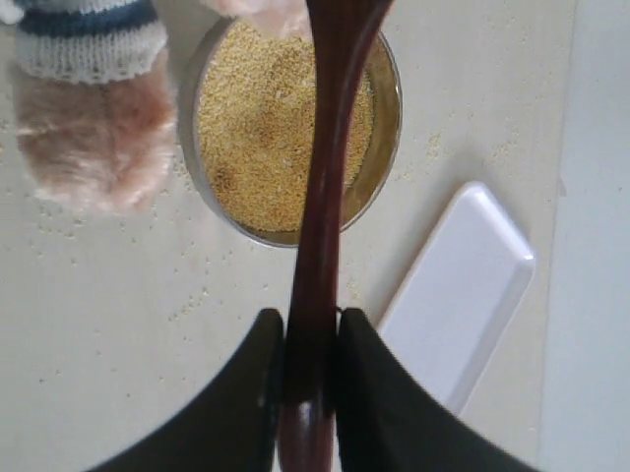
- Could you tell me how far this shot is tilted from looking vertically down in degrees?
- 41 deg
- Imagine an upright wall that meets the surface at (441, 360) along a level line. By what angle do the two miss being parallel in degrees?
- 89 deg
